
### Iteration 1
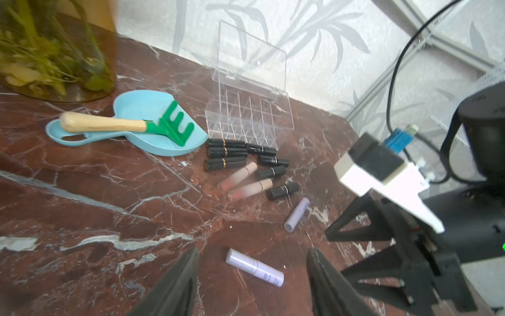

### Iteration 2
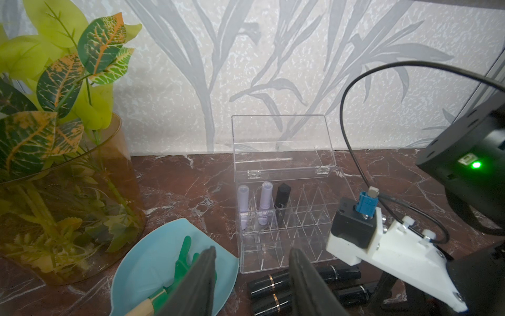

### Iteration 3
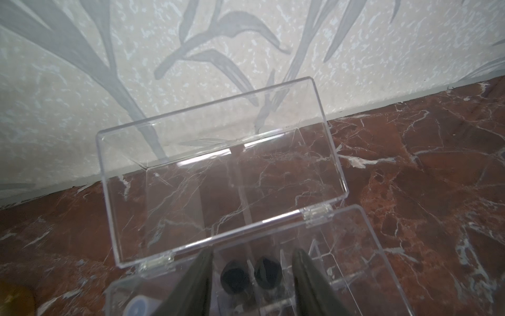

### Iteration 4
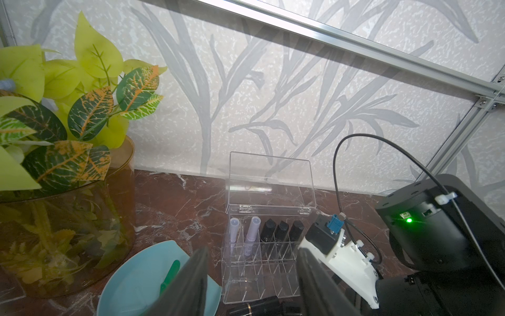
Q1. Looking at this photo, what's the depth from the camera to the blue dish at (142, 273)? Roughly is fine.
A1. 271 millimetres.

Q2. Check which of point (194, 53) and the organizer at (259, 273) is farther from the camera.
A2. Point (194, 53).

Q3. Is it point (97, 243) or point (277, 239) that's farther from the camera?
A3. Point (277, 239).

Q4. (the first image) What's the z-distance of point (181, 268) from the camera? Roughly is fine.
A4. 80 millimetres.

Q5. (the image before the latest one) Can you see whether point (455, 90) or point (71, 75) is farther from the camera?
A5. Point (455, 90).

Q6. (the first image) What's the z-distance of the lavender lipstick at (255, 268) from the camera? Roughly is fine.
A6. 232 millimetres.

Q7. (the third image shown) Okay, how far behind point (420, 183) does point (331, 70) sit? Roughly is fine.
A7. 88 millimetres.

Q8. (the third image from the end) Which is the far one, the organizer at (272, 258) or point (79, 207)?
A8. The organizer at (272, 258).

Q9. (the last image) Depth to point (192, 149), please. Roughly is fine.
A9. 510 millimetres.

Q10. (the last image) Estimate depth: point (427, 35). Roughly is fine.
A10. 453 millimetres.

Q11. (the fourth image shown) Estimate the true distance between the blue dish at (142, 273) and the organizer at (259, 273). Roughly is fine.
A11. 187 millimetres.

